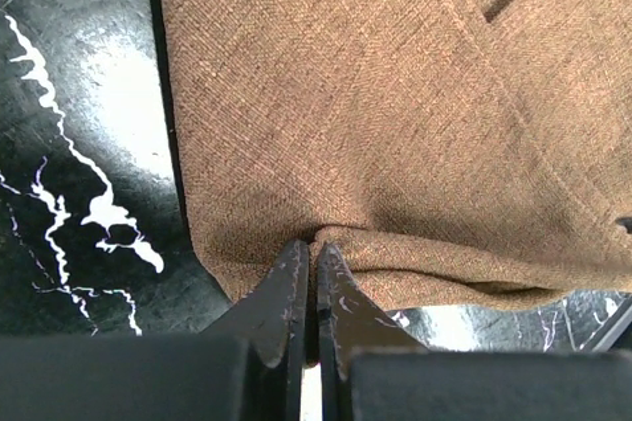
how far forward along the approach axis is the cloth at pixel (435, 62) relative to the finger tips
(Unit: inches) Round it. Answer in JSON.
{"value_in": 2}
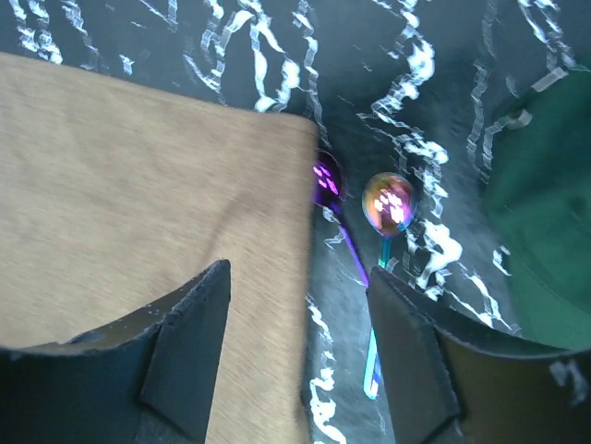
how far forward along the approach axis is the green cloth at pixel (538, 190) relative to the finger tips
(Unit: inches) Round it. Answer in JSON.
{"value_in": 4}
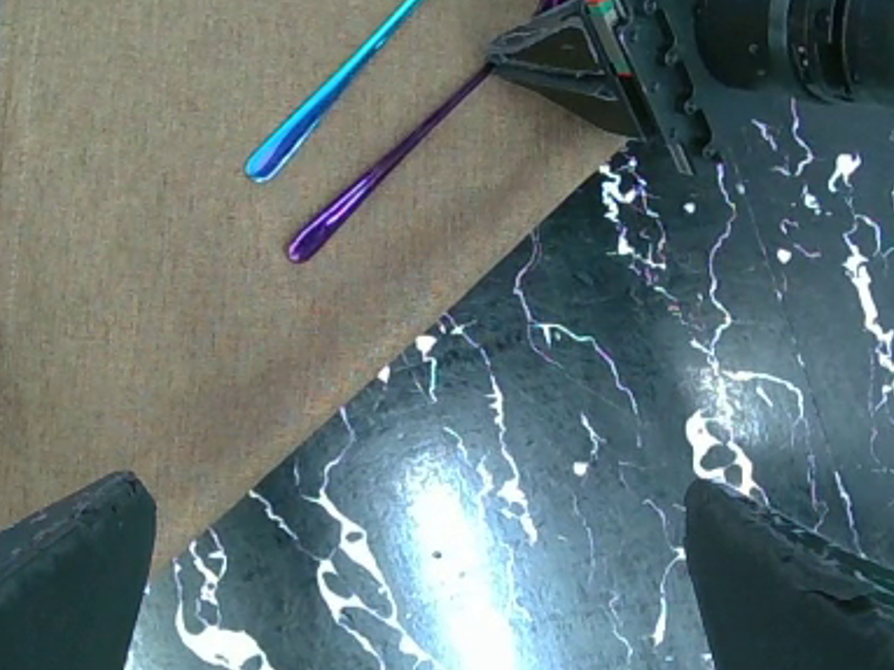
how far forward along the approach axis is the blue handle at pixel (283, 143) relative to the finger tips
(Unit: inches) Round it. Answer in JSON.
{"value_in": 9}
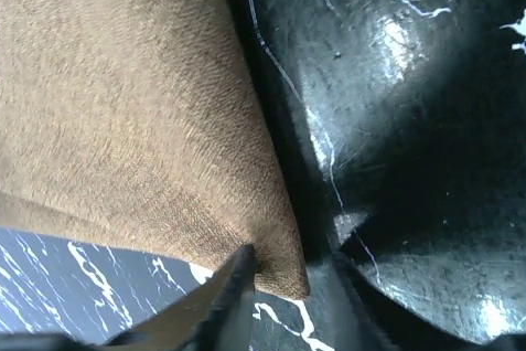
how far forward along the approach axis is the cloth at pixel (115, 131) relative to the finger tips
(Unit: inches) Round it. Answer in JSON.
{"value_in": 2}
